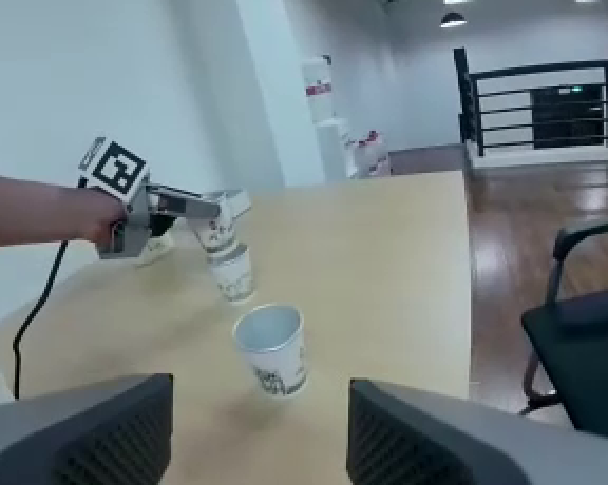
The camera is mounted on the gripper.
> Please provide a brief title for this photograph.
Handling Paper Cups with a Gripper
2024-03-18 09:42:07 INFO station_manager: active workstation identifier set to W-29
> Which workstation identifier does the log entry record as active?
W-29
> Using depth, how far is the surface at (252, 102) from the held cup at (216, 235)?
107.5 centimetres
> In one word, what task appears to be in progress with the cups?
Stacking
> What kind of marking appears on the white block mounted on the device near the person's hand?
A black-and-white square fiducial marker
